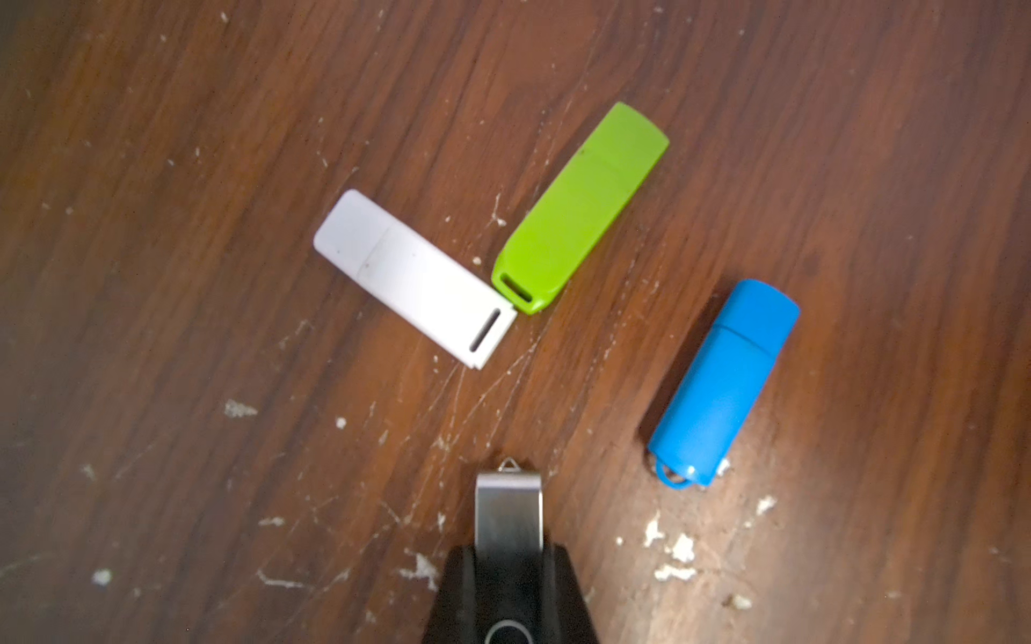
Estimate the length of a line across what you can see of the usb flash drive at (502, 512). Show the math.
Physical size: about 1.6 cm
Edges: (475, 514), (541, 511)
Apparent size = sqrt((541 - 475)^2 + (514 - 511)^2) = 66 px
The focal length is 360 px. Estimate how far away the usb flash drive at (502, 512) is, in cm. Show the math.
Depth = focal length * physical size / apparent size = 360 * 1.6 / 66 = 8.7 cm
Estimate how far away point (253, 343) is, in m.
0.10
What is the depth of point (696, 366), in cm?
9.6
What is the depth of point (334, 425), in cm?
10.1
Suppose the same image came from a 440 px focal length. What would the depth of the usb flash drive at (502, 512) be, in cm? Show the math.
Depth = focal length * physical size / apparent size = 440 * 1.6 / 66 = 10.7 cm
